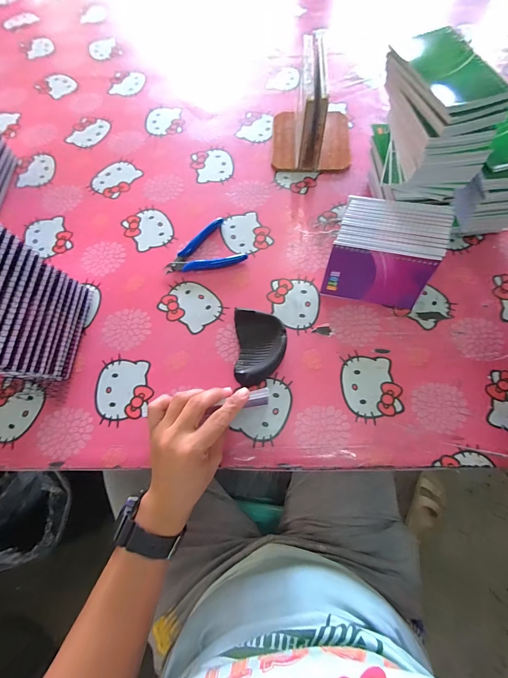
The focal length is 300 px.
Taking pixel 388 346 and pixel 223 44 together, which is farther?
pixel 223 44

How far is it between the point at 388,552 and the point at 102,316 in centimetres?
50.6

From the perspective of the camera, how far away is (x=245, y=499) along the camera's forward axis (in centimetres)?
58.7

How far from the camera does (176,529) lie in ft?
0.946

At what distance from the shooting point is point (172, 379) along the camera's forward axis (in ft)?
1.317

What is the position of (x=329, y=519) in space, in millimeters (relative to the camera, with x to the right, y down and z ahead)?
(106, 254, 425)

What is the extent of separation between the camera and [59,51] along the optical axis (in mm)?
672

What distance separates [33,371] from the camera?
34.3cm

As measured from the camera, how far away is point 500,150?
0.392 metres

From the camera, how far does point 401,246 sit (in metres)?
0.377

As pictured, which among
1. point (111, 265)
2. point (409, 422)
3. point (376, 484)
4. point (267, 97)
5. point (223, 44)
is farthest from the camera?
point (223, 44)

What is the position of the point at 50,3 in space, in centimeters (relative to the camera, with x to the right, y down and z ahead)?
(-50.7, -83.7, 75.2)

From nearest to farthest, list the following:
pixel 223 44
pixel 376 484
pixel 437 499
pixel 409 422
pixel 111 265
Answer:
pixel 409 422
pixel 376 484
pixel 111 265
pixel 223 44
pixel 437 499

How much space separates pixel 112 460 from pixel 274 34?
1038 mm

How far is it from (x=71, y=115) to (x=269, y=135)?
39.2 cm

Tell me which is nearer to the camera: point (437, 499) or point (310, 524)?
point (310, 524)

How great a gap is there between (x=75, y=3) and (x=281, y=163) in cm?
76.4

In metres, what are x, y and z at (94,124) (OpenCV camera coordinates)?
(-0.305, -0.410, 0.576)

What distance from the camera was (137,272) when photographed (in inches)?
18.01

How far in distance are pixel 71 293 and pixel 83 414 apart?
15.9 cm

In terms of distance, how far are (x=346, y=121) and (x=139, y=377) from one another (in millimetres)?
575

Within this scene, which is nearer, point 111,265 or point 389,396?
point 389,396

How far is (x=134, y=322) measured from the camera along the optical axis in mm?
429
